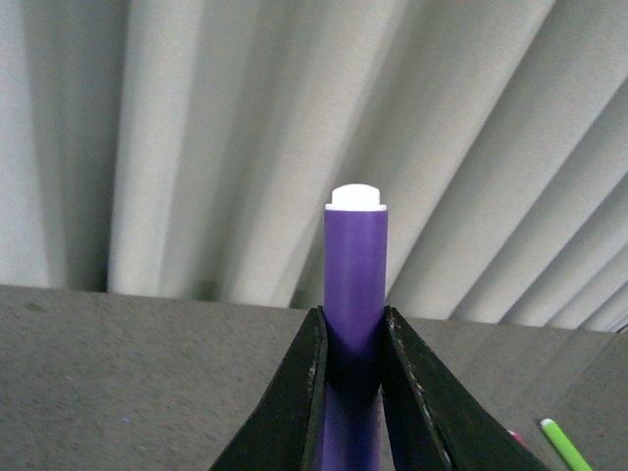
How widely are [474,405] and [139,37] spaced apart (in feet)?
1.066

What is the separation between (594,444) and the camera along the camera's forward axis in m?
0.475

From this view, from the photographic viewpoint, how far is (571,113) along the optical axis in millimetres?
402

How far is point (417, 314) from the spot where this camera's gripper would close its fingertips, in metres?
0.497

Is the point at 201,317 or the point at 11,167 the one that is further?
the point at 201,317

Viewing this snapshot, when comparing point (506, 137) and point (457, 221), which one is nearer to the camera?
point (506, 137)

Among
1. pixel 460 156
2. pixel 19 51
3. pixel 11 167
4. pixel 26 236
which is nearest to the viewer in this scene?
pixel 19 51

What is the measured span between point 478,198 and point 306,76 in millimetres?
261

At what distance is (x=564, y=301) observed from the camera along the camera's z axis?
0.635 meters

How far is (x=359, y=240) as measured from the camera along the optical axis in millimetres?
90

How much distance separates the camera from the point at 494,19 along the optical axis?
0.328 meters

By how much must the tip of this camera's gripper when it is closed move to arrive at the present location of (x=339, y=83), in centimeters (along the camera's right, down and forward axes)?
(1.2, -15.3, 22.5)

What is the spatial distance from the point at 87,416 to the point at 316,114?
30.2cm

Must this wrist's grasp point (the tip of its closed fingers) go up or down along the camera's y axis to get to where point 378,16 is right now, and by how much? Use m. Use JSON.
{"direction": "up", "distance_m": 0.192}

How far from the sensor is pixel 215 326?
41.0cm

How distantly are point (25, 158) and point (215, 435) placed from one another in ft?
0.874

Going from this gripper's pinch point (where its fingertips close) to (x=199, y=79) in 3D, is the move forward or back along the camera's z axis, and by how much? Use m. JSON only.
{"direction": "forward", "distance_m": 0.199}

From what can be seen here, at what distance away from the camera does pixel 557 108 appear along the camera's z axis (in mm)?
402

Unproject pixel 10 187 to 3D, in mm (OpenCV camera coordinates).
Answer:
(-249, -44, 318)

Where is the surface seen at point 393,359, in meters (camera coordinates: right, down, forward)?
(0.017, 0.026, 0.085)

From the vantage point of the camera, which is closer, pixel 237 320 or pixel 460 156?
pixel 460 156

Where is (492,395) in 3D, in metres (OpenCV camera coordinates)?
(0.223, 0.194, 0.487)

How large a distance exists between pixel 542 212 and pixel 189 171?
44.3 centimetres

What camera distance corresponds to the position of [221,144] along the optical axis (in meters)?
0.366

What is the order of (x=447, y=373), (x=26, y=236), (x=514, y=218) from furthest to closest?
(x=514, y=218)
(x=26, y=236)
(x=447, y=373)

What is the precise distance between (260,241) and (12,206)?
223 mm

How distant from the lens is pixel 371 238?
90 millimetres
